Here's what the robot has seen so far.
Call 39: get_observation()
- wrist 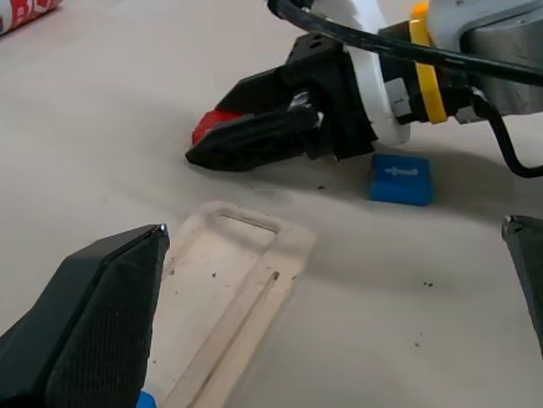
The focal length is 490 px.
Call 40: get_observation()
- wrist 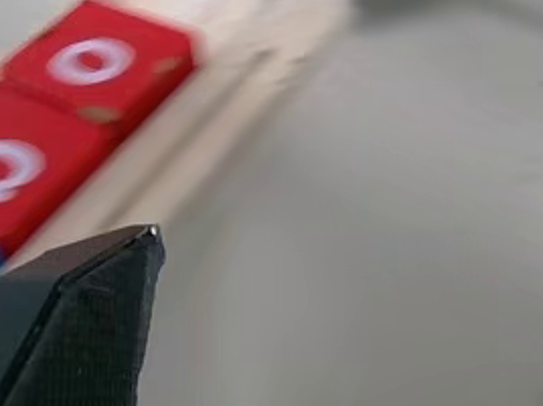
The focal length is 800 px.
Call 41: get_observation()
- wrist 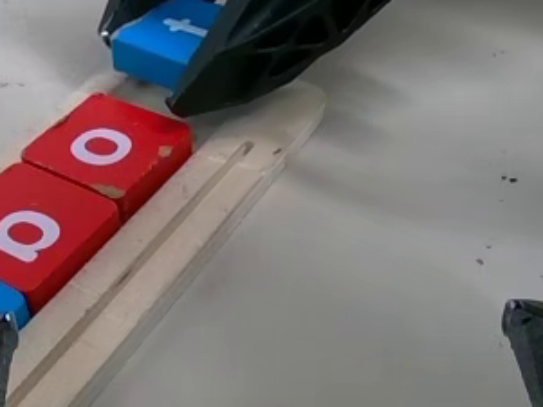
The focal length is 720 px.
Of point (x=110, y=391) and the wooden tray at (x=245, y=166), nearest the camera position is point (x=110, y=391).
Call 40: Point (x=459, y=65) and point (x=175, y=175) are 7 centimeters apart.
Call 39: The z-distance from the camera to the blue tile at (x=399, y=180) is 25 centimeters.
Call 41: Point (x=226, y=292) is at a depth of 15 centimeters.
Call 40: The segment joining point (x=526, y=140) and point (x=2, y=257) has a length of 10 centimeters.
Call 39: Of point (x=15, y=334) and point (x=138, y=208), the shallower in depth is point (x=15, y=334).
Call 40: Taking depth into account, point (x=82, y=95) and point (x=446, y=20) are 9 centimeters apart.
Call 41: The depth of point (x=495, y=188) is 18 centimeters.
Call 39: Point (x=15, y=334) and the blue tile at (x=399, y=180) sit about 21 centimeters from each other.
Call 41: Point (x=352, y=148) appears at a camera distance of 19 centimeters.
